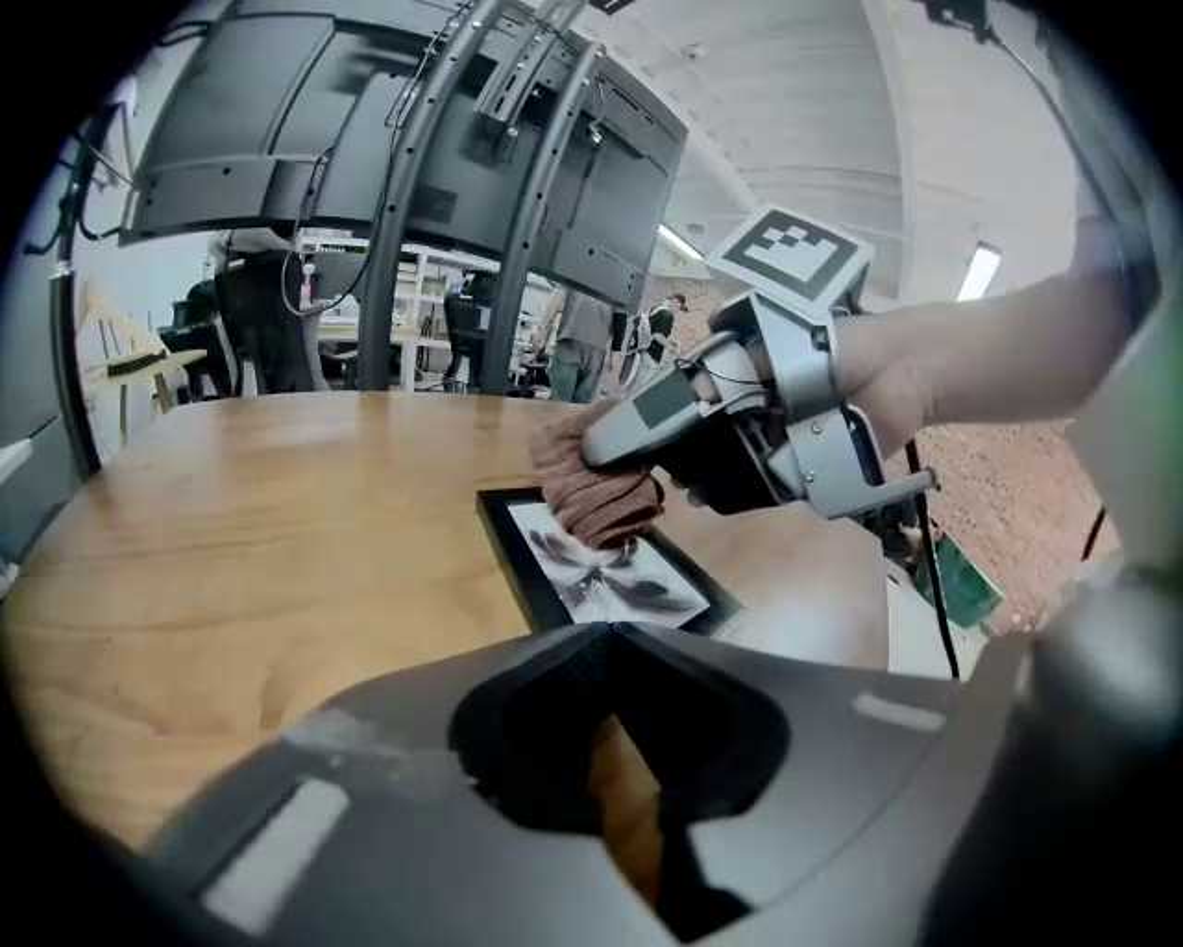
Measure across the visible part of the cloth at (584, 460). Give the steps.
Actual span ≈ 8.6 cm
Edge pixels: (562, 418), (627, 538)
Apparent span = √((627 − 562)² + (538 − 418)²) = 136 px
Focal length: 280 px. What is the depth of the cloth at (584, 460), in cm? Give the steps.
Distance from the camera = focal length × actual span ÷ apparent span = 280 × 8.6 ÷ 136 = 17.7 cm
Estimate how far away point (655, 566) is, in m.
0.17
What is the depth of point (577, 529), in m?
0.17
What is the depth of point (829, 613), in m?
0.17
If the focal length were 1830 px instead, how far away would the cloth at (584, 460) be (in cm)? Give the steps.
Distance from the camera = focal length × actual span ÷ apparent span = 1830 × 8.6 ÷ 136 = 115.7 cm
